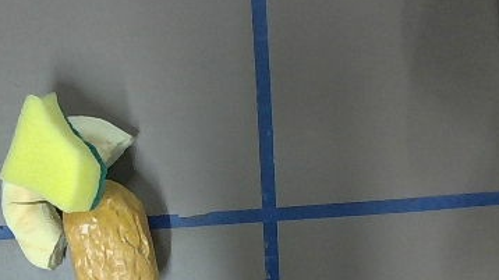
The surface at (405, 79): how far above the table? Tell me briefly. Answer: It's 0.0 inches up.
